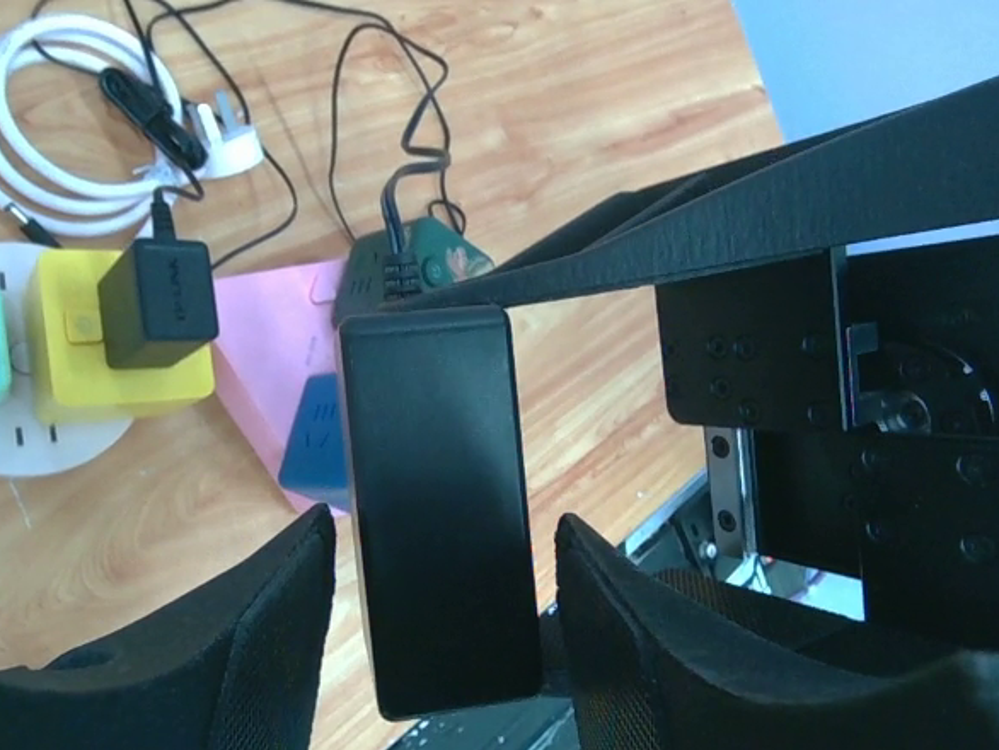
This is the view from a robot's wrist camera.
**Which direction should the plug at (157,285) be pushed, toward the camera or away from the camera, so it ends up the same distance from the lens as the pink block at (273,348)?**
Away from the camera

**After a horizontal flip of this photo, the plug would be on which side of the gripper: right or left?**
Right

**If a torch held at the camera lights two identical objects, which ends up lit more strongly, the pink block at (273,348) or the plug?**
The plug

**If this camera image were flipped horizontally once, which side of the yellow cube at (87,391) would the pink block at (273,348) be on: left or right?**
Left

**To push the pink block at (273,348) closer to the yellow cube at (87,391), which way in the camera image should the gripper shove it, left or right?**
Left

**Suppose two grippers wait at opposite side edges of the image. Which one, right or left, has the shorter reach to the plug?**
Left

